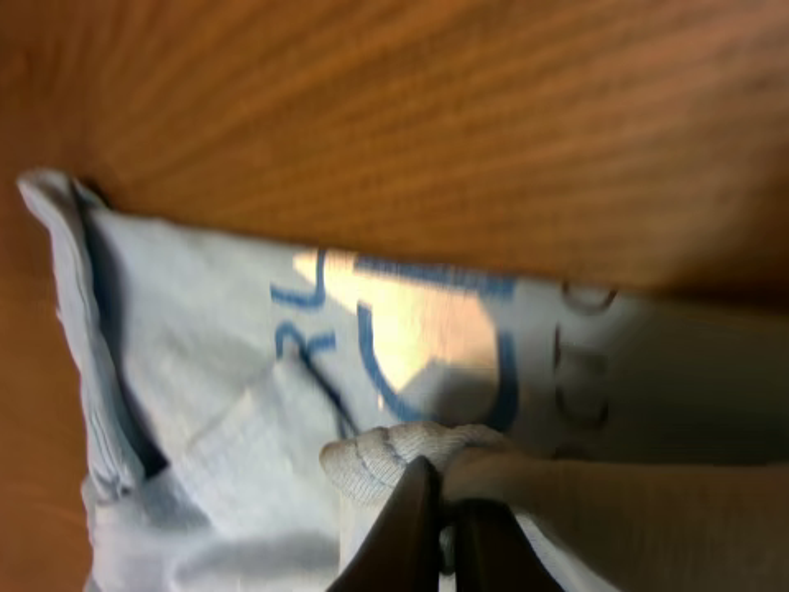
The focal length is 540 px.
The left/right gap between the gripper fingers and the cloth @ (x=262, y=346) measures 71 mm to the left.
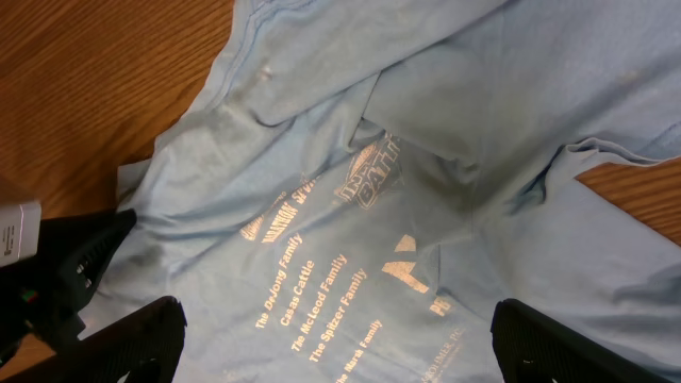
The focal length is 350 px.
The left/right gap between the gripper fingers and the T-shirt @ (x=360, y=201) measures 16 mm to the right.
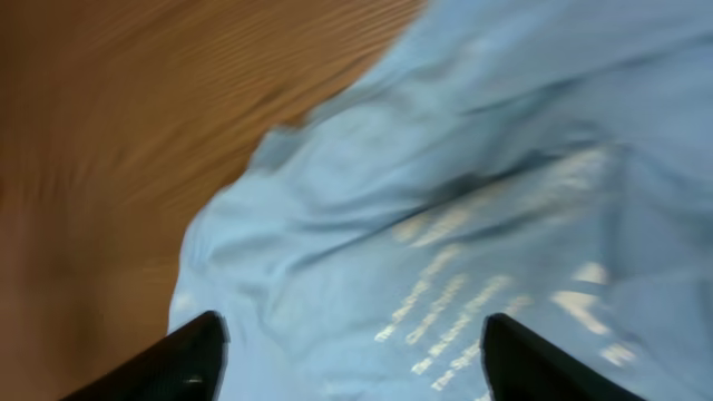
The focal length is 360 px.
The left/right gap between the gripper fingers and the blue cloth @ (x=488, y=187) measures 90 mm to the right.
